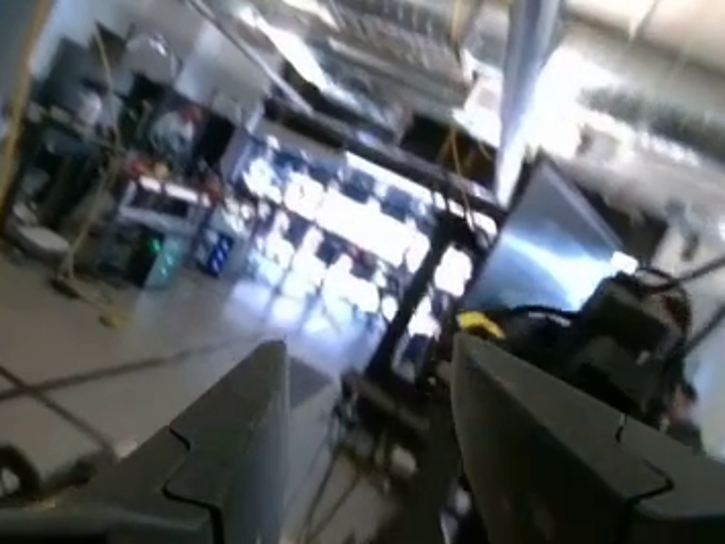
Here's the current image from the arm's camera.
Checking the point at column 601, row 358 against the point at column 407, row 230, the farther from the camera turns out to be the point at column 407, row 230.
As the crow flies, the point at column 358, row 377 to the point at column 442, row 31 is 3.56m.
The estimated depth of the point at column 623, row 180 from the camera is 5.44m.
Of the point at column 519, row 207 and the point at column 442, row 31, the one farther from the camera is the point at column 442, row 31.
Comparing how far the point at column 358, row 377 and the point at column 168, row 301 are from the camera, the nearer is the point at column 358, row 377.
